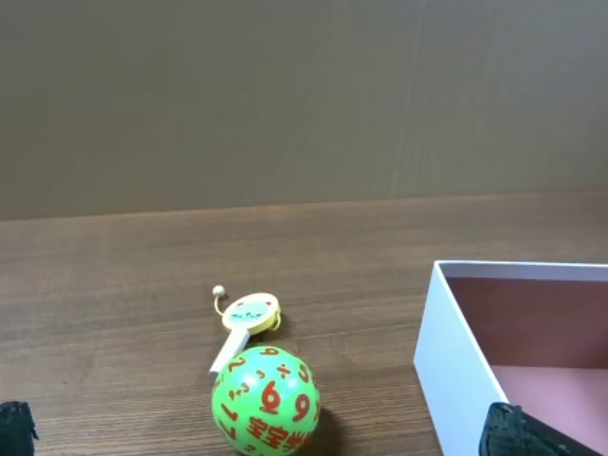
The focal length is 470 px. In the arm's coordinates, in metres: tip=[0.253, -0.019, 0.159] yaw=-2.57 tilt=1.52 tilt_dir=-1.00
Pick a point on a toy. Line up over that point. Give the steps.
Toy: pixel (264, 394)
Going straight down, the gripper lands: below the picture
Error right in the picture: about 0.003 m
Error up in the picture: about 0.121 m
Picture right, in the arm's axes = (cos(yaw), sin(yaw)) = (cos(-2.57), sin(-2.57)) = (-0.841, -0.541)
Picture up, in the arm's axes = (-sin(yaw), cos(yaw)) = (0.541, -0.841)
Move = error right * picture right + error up * picture up = 0.003 * (-0.841, -0.541) + 0.121 * (0.541, -0.841) = (0.063, -0.103) m
New position = tip + move = (0.253, -0.019) + (0.063, -0.103) = (0.316, -0.122) m
Distance to move = sqrt(0.063^2 + (-0.103)^2) = 0.121 m
Lined up already (within 0.02 m)? 0.121 >= 0.02, so no
